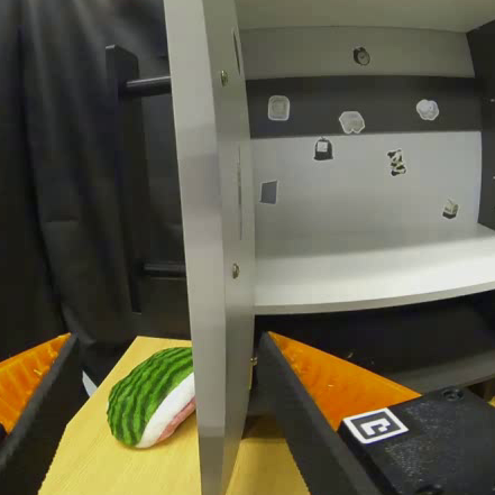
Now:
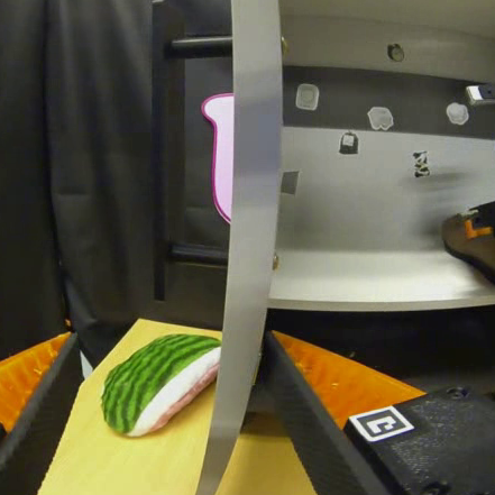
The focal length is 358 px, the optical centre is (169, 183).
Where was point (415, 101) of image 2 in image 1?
[385, 101]
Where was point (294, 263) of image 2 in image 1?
[281, 269]
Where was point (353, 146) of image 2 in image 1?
[327, 152]
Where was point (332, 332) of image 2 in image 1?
[327, 332]
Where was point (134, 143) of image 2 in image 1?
[115, 165]
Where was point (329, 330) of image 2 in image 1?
[324, 330]
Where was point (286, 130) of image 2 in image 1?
[259, 143]
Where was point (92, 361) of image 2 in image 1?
[95, 379]
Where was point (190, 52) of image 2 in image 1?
[143, 91]
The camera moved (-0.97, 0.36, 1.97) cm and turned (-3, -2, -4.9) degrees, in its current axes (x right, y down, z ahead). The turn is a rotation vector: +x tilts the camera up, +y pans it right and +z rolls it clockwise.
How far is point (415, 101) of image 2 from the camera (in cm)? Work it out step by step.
Same point in image 1: (385, 101)
Lens distortion: too large to triangulate
Estimated depth ≈ 51.0 cm
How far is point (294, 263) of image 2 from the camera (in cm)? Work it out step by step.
Same point in image 1: (281, 269)
Lens distortion: too large to triangulate
Estimated depth ≈ 46.0 cm
